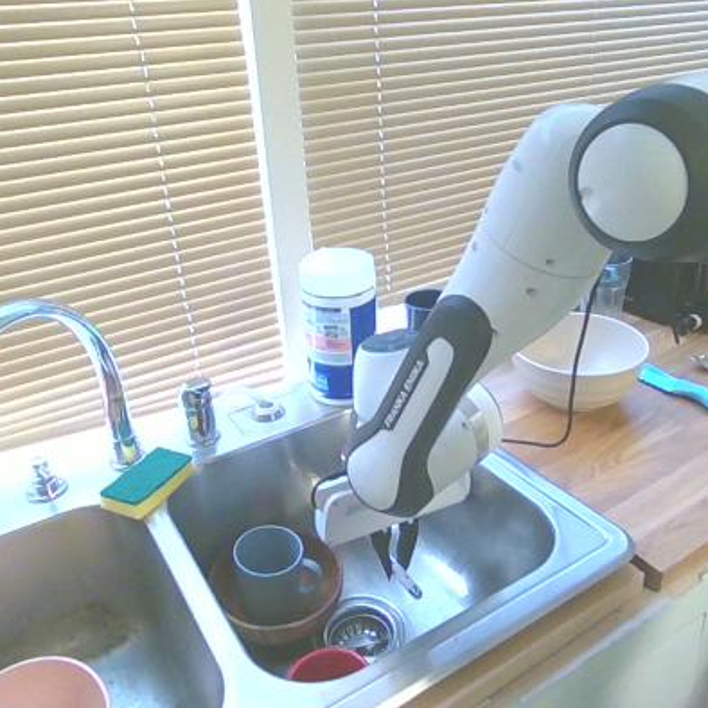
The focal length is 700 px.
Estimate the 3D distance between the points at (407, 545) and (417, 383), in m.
0.375
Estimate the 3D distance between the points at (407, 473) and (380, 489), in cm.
3.6
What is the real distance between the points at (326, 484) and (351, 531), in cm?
7.3
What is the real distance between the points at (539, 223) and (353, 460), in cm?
30.0
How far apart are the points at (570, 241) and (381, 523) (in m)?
0.474
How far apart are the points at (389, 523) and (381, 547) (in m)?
0.042
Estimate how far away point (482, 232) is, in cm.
57.8
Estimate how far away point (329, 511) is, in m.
0.820
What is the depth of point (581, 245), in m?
0.533
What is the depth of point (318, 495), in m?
0.823
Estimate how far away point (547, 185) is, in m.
0.519
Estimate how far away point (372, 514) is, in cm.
84.9
